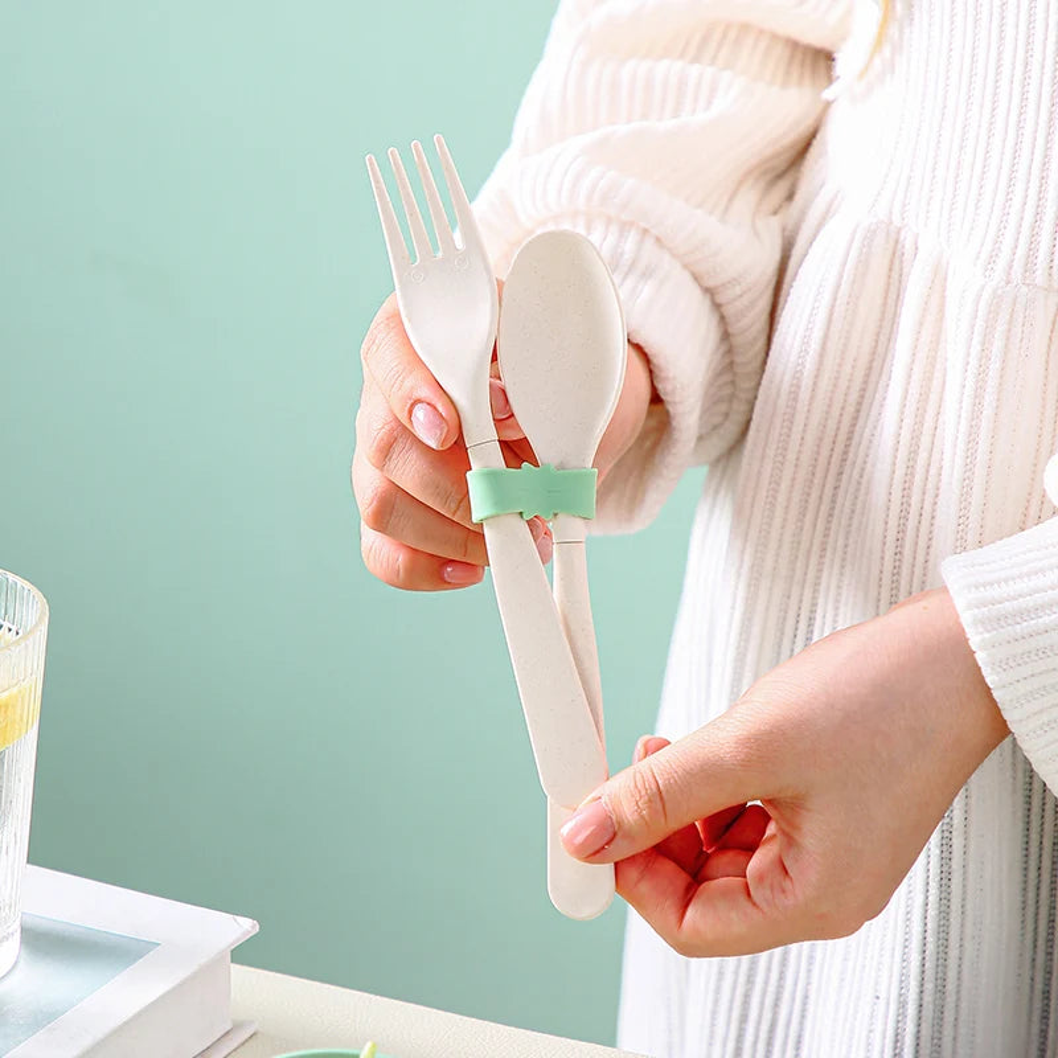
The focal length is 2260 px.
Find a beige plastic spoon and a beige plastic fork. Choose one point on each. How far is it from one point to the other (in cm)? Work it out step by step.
Beige plastic spoon: at (566, 433), depth ≈ 59.2 cm
Beige plastic fork: at (463, 374), depth ≈ 58.3 cm
Difference in the image plane ≈ 3.1 cm
Depth difference = 59.2 − 58.3 = 0.9 cm
Total distance = √(difference in the image plane² + depth difference²) = √(3.1² + 0.9²) = 3.2 cm
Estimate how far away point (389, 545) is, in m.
0.651
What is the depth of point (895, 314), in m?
0.717
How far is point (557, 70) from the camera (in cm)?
75.3
